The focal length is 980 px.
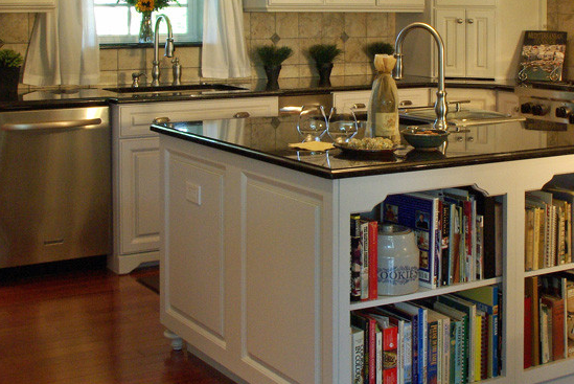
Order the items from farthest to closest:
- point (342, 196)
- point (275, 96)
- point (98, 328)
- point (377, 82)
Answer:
point (275, 96), point (98, 328), point (377, 82), point (342, 196)

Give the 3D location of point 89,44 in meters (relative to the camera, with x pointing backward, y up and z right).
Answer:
(-5.54, 0.84, -1.13)

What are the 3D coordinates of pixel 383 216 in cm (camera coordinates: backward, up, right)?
(-341, -8, 33)

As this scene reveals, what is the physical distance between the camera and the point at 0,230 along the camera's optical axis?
16.3 ft

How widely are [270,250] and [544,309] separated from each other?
3.27 feet

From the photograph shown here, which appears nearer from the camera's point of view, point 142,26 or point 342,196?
point 342,196

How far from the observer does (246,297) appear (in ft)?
11.4

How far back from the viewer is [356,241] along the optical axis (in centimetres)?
307

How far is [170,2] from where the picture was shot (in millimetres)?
5852

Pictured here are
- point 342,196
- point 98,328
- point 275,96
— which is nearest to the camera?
point 342,196

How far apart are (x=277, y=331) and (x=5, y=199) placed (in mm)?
2201

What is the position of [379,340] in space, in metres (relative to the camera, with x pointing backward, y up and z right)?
(-3.11, -0.46, 0.29)

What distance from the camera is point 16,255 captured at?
5.05 metres

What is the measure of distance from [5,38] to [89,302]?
1.67 meters

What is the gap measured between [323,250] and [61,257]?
252 centimetres

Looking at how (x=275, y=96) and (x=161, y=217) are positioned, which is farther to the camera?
(x=275, y=96)

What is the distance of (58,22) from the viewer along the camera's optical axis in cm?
546

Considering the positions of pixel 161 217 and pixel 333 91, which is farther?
pixel 333 91

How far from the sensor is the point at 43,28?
5.41 meters

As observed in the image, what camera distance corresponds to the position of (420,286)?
3.21m

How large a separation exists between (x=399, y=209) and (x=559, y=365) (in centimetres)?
82

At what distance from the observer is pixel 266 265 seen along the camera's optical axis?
331cm

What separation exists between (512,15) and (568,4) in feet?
1.23
